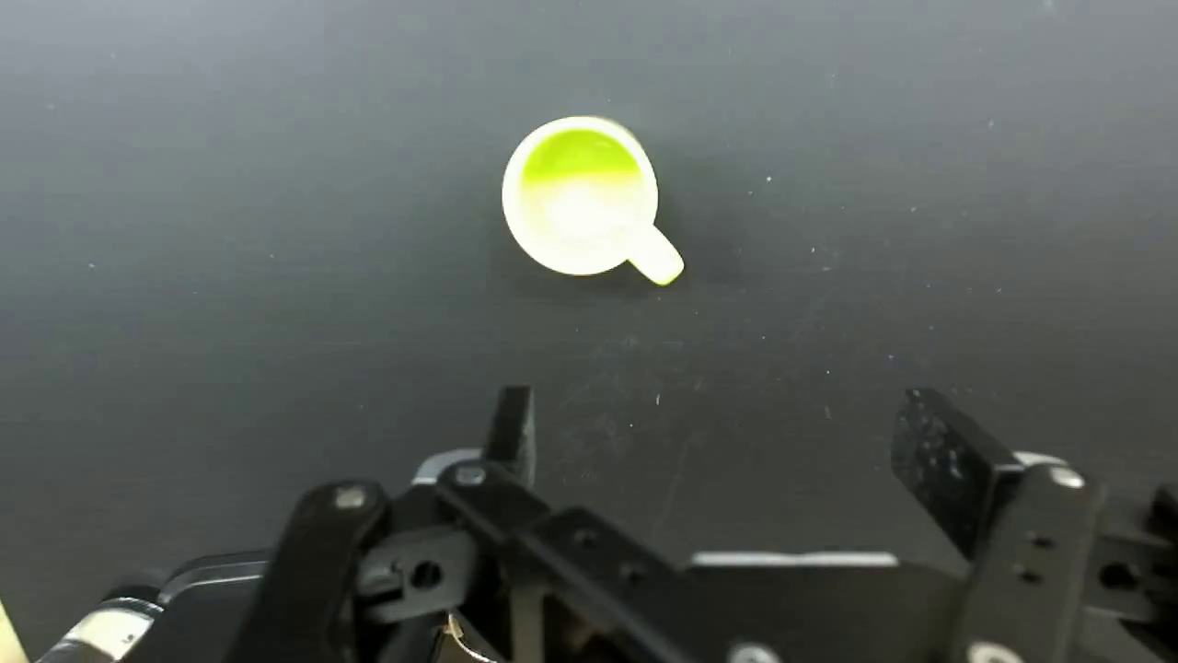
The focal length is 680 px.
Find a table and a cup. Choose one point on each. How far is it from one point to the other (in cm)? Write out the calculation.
Table: pixel (275, 369), depth ≈ 52.2 cm
Cup: pixel (580, 196), depth ≈ 46.4 cm
Difference across the image ≈ 26.6 cm
Depth difference = 52.2 − 46.4 = 5.8 cm
Straight-line distance = √(difference across the image² + depth difference²) = √(26.6² + 5.8²) = 27.2 cm
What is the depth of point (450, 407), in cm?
52.9
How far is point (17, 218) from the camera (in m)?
0.49
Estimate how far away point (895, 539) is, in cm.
55.5
